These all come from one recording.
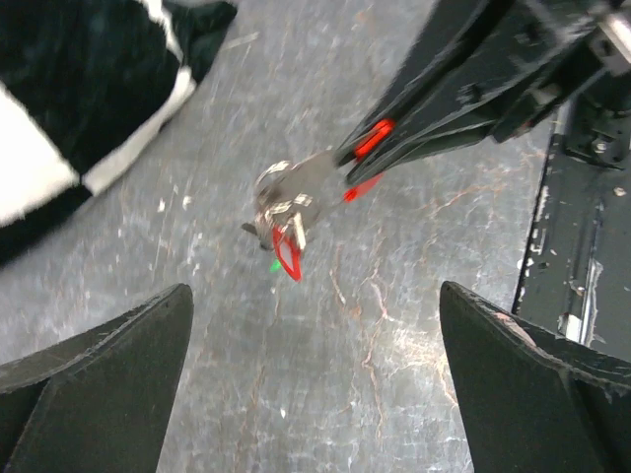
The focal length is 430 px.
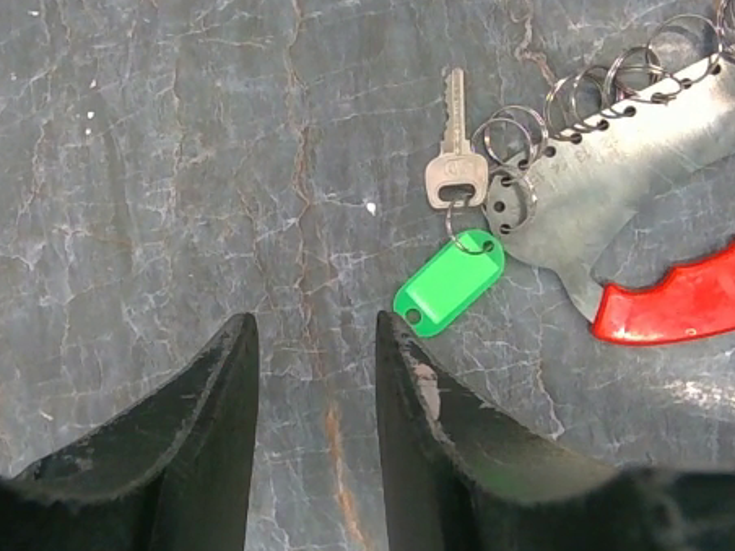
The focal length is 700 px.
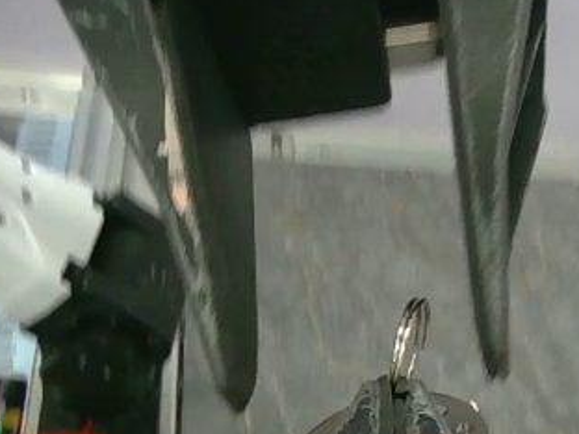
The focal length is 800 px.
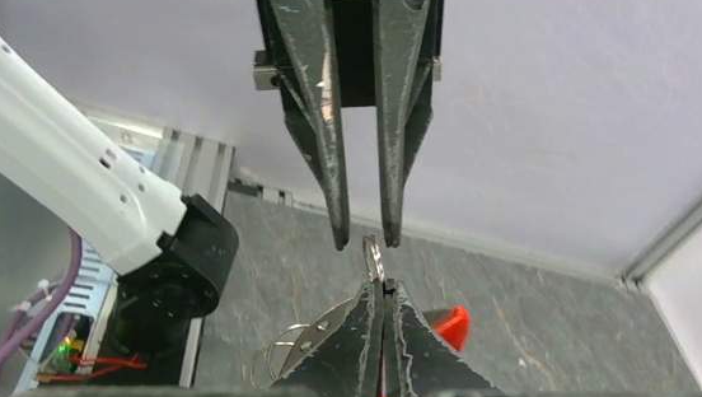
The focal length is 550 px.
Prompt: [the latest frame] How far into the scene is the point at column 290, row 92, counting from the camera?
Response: I'd say 0.218 m.

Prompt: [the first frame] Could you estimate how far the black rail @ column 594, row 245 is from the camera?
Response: The depth is 0.423 m.

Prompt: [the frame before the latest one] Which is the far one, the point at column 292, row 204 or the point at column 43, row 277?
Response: It's the point at column 292, row 204.

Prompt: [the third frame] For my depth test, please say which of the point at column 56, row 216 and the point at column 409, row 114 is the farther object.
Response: The point at column 409, row 114, I'd say.

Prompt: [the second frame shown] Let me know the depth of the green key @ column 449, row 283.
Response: Approximately 0.263 m.

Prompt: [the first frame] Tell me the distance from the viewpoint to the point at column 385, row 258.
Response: It's about 0.410 m away.

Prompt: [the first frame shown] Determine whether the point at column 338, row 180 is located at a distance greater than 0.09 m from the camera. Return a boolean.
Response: true

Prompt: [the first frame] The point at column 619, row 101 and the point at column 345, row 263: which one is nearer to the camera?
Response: The point at column 345, row 263 is closer.

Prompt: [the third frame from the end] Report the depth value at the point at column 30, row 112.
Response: Maybe 0.303 m.

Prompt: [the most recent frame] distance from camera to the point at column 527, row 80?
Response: About 0.702 m.

